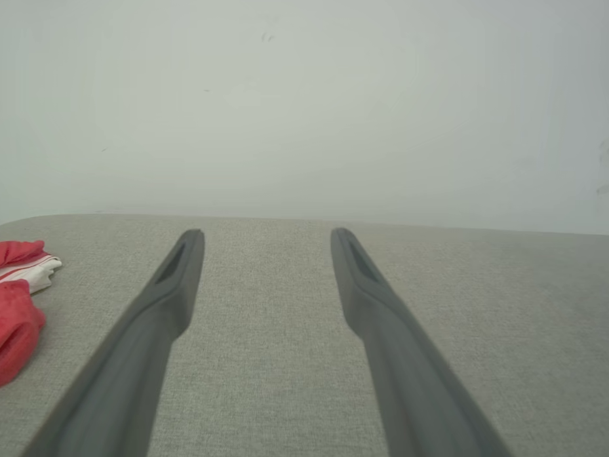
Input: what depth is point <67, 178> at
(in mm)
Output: approximately 613 millimetres
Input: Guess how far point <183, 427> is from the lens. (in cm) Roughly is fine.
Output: approximately 20 centimetres
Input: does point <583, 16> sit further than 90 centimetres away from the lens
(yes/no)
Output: no
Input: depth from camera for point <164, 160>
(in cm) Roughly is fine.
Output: approximately 61 centimetres
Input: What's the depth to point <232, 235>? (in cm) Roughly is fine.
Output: approximately 42 centimetres
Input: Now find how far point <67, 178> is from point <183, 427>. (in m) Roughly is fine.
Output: approximately 0.62 metres
